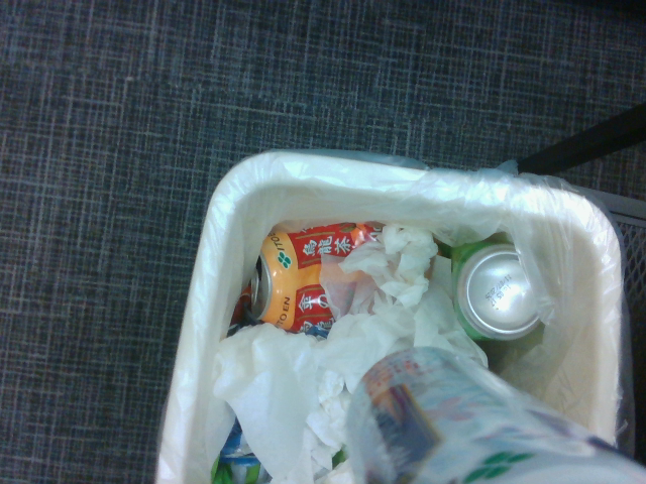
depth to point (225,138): 0.652m
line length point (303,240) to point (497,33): 0.411m
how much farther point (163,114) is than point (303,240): 0.247m
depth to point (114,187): 0.642m
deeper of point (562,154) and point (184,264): point (184,264)
